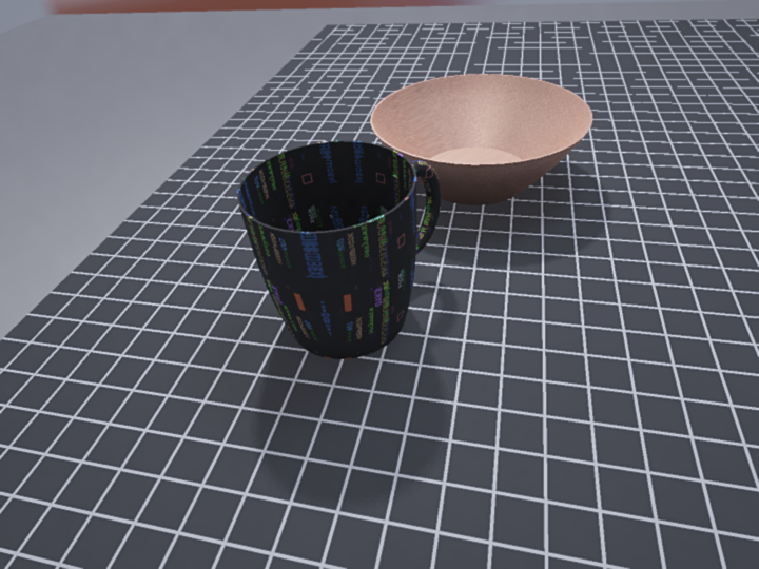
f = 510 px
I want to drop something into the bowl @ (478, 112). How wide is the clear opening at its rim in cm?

Around 17.7 centimeters.

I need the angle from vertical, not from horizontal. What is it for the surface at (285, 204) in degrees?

Around 2°.

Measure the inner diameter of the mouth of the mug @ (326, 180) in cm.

Around 9.4 centimeters.

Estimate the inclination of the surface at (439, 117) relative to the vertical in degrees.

Around 36°.

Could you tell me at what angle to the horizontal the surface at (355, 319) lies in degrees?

Around 83°.

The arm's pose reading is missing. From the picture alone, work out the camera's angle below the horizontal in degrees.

Around 41°.

